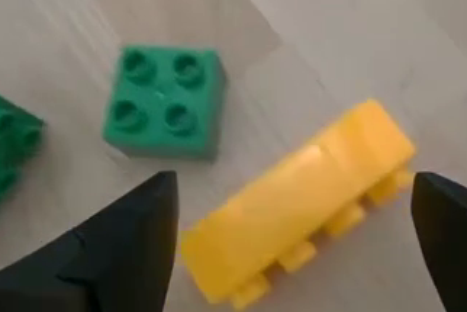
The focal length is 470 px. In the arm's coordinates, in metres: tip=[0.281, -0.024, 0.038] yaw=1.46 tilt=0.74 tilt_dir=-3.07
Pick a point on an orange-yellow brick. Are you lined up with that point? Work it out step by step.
Orange-yellow brick: at (293, 216)
Spot straight below the gripper: (301, 202)
Error right in the image ≈ -0.002 m
Error up in the image ≈ -0.003 m
Image right, in the arm's axes = (cos(yaw), sin(yaw)) = (cos(1.46), sin(1.46)) = (0.111, 0.994)
Image up, in the arm's axes = (-sin(yaw), cos(yaw)) = (-0.994, 0.111)
Move = error right · image right + error up · image up = -0.002 · (0.111, 0.994) + (-0.003) · (-0.994, 0.111) = (0.003, -0.002) m
New position = tip + move = (0.281, -0.024) + (0.003, -0.002) = (0.284, -0.026) m
Length of the move = √(0.003² + (-0.002)²) = 0.004 m
Lined up (within 0.02 m)? 0.004 < 0.02, so yes
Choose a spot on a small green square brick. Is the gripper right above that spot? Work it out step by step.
Small green square brick: at (163, 102)
Spot straight below the gripper: (301, 202)
Error right in the image ≈ -0.041 m
Error up in the image ≈ 0.032 m
Image right, in the arm's axes = (cos(yaw), sin(yaw)) = (cos(1.46), sin(1.46)) = (0.111, 0.994)
Image up, in the arm's axes = (-sin(yaw), cos(yaw)) = (-0.994, 0.111)
Move = error right · image right + error up · image up = -0.041 · (0.111, 0.994) + 0.032 · (-0.994, 0.111) = (-0.036, -0.037) m
New position = tip + move = (0.281, -0.024) + (-0.036, -0.037) = (0.245, -0.061) m
Length of the move = √((-0.036)² + (-0.037)²) = 0.052 m
Lined up (within 0.02 m)? 0.052 ≥ 0.02, so no
